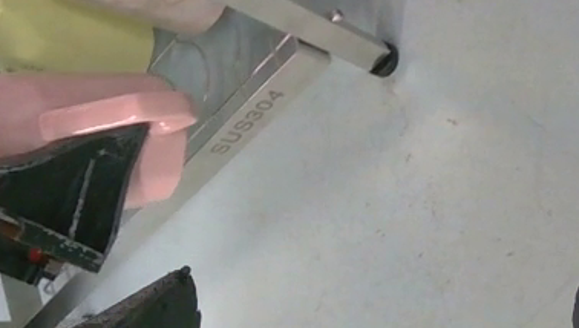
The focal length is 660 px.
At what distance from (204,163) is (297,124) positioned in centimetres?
7.6

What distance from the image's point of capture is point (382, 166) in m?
0.433

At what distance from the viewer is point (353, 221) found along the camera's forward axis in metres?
0.443

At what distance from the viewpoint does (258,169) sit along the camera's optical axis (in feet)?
1.676

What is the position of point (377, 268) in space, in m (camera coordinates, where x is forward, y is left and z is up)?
(0.424, -0.058, -0.069)

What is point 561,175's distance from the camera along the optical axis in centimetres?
34.8

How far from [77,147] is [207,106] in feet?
0.470

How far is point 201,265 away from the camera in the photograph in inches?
21.34

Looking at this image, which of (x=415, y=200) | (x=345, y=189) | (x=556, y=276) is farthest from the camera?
(x=345, y=189)

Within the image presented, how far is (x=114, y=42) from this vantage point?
511 millimetres

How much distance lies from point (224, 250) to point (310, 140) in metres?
0.116

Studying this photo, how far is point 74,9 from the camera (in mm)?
490

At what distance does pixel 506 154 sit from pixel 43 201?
246 mm

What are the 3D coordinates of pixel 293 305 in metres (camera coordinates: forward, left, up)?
(0.471, -0.004, -0.101)

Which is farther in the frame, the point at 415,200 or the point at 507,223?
the point at 415,200

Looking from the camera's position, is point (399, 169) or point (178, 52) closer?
point (399, 169)

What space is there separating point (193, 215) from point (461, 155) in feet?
0.811

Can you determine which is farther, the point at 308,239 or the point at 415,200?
the point at 308,239

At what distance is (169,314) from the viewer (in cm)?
13.2

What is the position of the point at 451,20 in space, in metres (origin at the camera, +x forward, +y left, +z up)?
(0.410, -0.102, 0.089)

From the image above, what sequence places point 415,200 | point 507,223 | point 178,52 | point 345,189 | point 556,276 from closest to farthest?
point 556,276 → point 507,223 → point 415,200 → point 345,189 → point 178,52

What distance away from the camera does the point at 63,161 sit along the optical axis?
1.132 feet

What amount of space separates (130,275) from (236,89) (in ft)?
0.796
